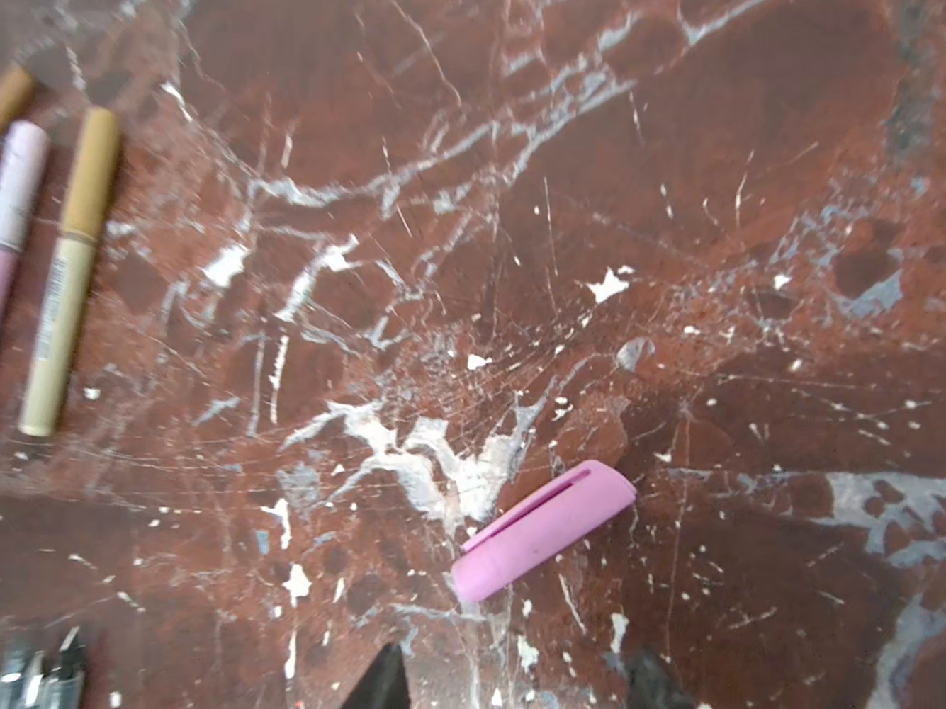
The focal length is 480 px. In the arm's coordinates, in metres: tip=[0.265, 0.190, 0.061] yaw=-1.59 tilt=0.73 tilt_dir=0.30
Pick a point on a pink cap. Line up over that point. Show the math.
Pink cap: at (543, 532)
Going straight down, the gripper lands at: (552, 611)
Error right in the image ≈ 0.000 m
Error up in the image ≈ 0.022 m
Image right, in the arm's axes = (cos(yaw), sin(yaw)) = (cos(-1.59), sin(-1.59)) = (-0.019, -1.000)
Image up, in the arm's axes = (-sin(yaw), cos(yaw)) = (1.000, -0.019)
Move = error right · image right + error up · image up = 0.000 · (-0.019, -1.000) + 0.022 · (1.000, -0.019) = (0.022, 0.000) m
Goal = tip + move = (0.265, 0.190) + (0.022, 0.000) = (0.287, 0.190) m
Distance to move = √(0.022² + 0.000²) = 0.022 m
Already lined up (within 0.02 m)? 0.022 ≥ 0.02, so no
